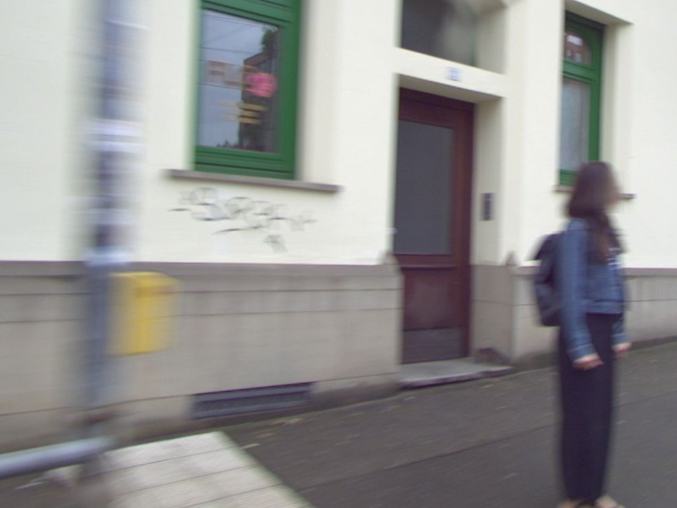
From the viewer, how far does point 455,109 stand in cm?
598

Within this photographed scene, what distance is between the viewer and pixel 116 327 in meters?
4.07

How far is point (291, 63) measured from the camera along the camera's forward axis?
4.99m

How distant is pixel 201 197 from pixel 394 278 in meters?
1.52

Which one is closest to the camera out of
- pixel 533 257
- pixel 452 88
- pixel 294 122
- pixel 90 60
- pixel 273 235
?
pixel 533 257

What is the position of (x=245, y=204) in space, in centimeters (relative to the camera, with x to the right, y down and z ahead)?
(-59, -31, 453)

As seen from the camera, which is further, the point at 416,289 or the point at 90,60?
the point at 416,289

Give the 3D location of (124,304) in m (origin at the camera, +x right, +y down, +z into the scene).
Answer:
(-1.20, 0.27, 4.12)

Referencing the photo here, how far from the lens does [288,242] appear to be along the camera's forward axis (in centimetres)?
470

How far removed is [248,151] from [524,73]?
261 cm

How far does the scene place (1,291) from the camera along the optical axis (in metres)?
3.82

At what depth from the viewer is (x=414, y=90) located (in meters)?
5.72

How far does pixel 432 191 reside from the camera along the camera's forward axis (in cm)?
707

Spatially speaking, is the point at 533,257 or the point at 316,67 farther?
the point at 316,67

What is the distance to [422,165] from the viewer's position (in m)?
7.21

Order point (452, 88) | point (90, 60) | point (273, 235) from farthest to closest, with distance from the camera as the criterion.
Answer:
1. point (452, 88)
2. point (273, 235)
3. point (90, 60)

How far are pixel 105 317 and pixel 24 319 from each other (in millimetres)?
392

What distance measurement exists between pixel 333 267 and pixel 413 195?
2783 mm

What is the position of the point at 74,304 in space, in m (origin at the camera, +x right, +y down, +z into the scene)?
(-1.42, 0.26, 3.98)

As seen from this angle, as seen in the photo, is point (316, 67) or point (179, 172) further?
point (316, 67)

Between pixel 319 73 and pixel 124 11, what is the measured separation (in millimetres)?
3249

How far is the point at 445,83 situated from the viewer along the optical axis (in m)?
5.51

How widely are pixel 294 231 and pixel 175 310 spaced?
3.10ft
